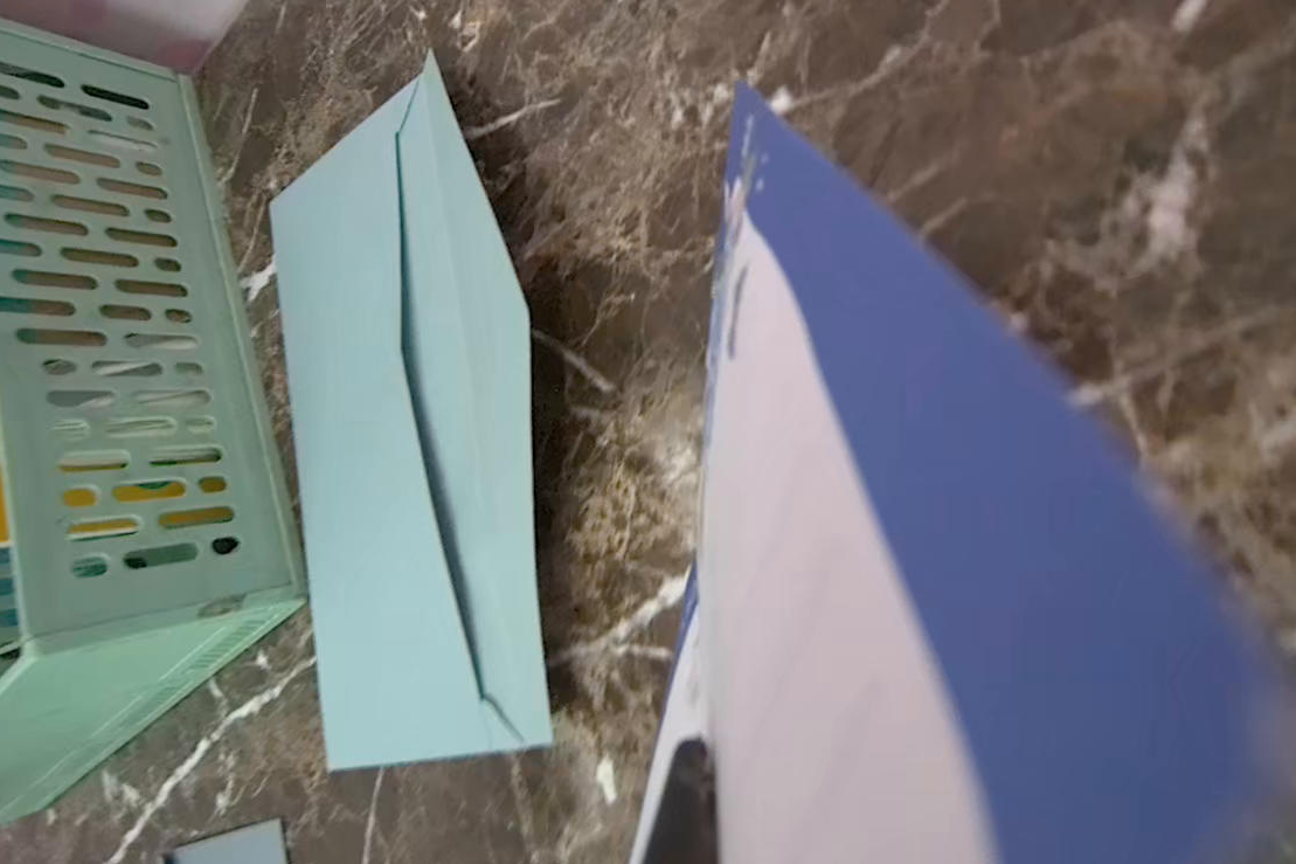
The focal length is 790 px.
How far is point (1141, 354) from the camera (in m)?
0.16
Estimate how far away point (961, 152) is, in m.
0.18
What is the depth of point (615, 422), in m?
0.23
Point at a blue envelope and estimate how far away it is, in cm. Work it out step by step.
Pixel: (395, 275)
Opposite edges: (382, 107), (449, 756)
Size in pixels = sqrt((449 - 382)^2 + (756 - 107)^2) = 652 px
Physical size ≈ 21.9 cm
Distance from the camera = focal length * physical size / size in pixels = 790 * 21.9 / 652 = 26.5 cm
